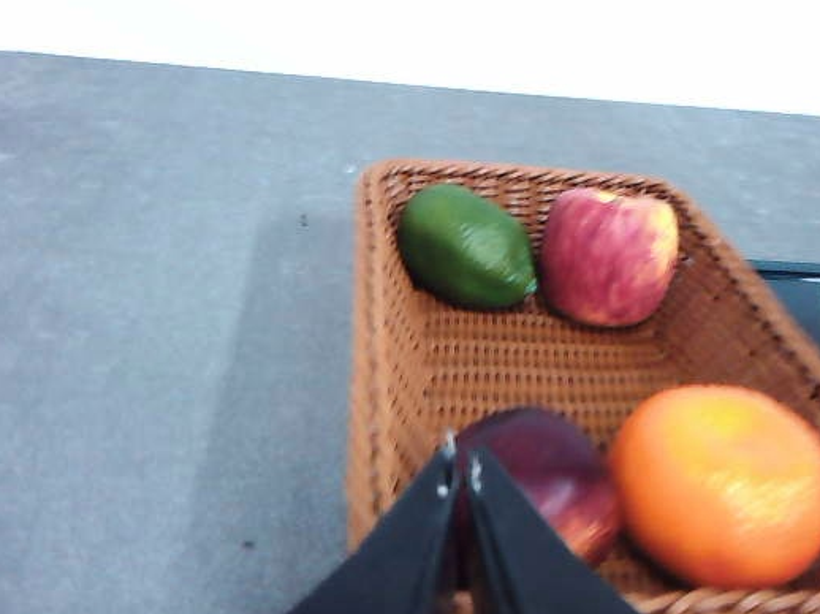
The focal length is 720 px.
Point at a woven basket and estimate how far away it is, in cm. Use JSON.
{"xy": [436, 366], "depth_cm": 35.1}
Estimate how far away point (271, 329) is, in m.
0.37
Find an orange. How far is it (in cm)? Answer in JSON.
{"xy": [727, 480], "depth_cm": 23.3}
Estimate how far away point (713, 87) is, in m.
0.76
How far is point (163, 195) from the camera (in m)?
0.47
